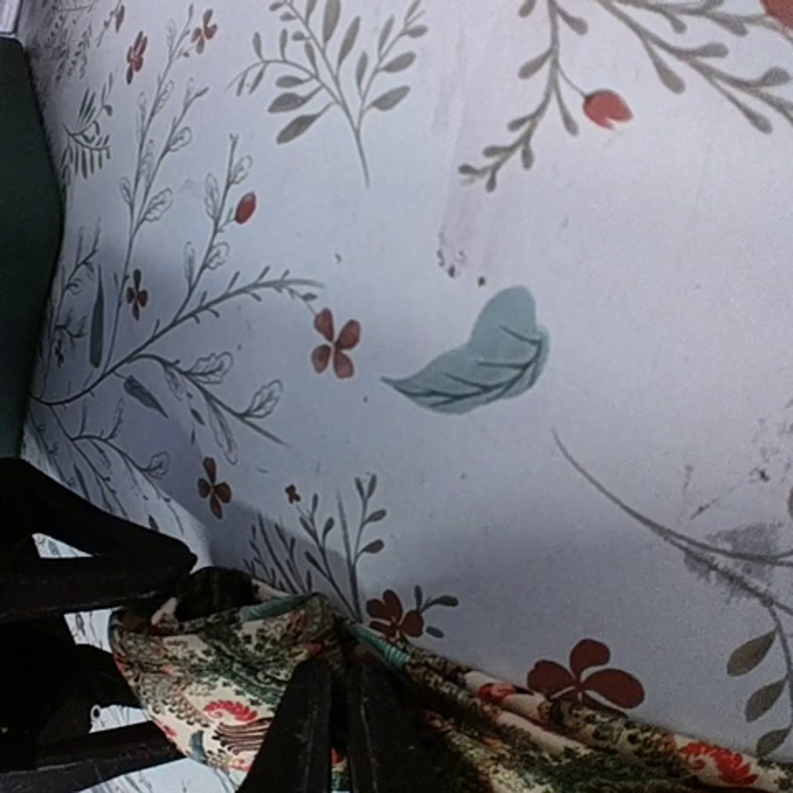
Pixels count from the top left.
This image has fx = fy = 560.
(1) teleop check: sideways distance from claw to the fabric at <207, 673> in millimeters? Answer in JSON. Use signs: + is left.
Solution: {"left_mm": 25}
(2) From this vantage point, how far off is the fabric at <207, 673> in millimeters? Answer in JSON.
Solution: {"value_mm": 96}
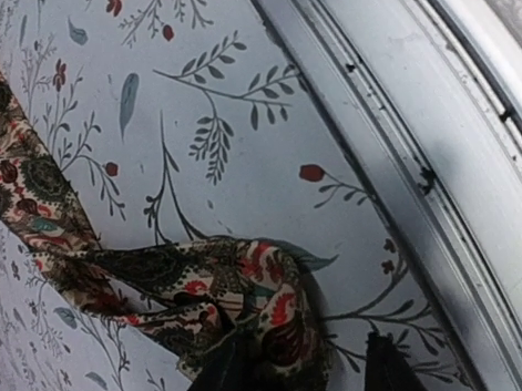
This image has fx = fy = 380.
(3) teleop check: sideways distance from claw to the fabric at <222, 288> in millimeters? Answer in JSON. Positive means left.
Solution: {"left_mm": 30}
(4) From this vantage point, how far off is the fabric at <222, 288> in millimeters? Answer in JSON.
Solution: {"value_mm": 128}
